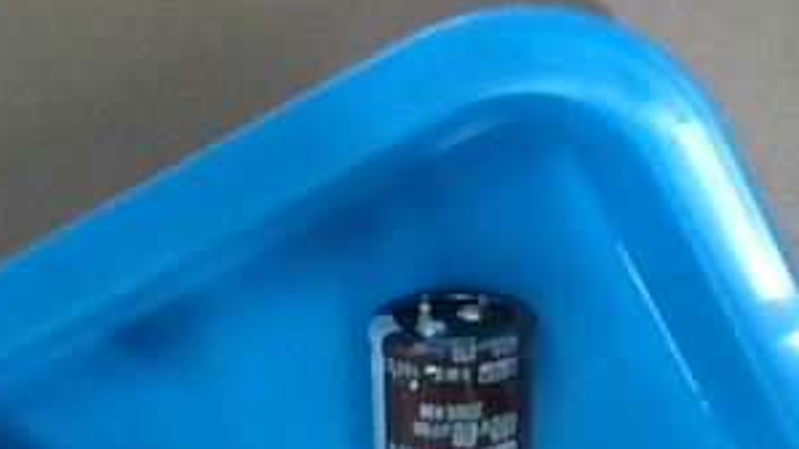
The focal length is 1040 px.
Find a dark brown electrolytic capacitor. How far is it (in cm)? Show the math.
Position in the image: (452, 348)
Edges: (378, 435), (530, 435)
Apparent span = 530 - 378 = 152 px
True span ≈ 2.6 cm
Distance from the camera = focal length · true span / apparent span = 1040 · 2.6 / 152 = 17.8 cm
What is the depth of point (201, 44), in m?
0.186
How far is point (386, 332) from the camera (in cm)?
17.1
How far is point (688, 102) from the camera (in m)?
0.158
